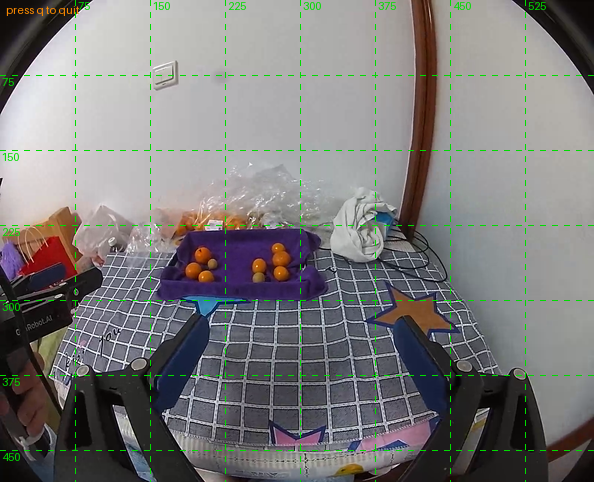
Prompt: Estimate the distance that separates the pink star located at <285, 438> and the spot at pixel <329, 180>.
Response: 68.6 cm or so.

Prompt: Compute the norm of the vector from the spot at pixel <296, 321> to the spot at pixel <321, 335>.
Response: About 5.3 cm, straight-line.

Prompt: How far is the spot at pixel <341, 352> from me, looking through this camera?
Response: Depth: 34.7 cm.

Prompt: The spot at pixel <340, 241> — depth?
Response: Looks like 54.4 cm.

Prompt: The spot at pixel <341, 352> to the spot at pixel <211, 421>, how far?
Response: Looks like 23.5 cm.

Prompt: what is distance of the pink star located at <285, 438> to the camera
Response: I'd estimate 23.8 cm.

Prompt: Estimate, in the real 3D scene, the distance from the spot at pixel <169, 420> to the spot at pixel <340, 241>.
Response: 51.1 cm

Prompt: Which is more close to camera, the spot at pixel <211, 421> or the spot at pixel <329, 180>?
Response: I'd say the spot at pixel <211, 421>.

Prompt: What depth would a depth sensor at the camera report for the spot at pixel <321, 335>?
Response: Close to 38.4 cm.

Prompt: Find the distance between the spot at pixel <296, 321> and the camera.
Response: Depth: 40.7 cm.

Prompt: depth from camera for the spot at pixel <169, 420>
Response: I'd say 23.3 cm.

